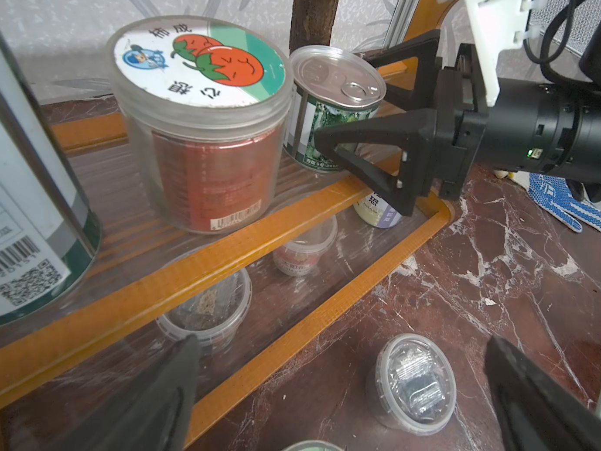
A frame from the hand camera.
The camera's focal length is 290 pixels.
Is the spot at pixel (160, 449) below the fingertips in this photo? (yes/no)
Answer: yes
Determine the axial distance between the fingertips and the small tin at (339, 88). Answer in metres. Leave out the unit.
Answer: 0.158
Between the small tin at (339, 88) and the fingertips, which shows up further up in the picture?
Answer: the small tin at (339, 88)
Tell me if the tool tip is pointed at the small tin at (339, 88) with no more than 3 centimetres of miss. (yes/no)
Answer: no
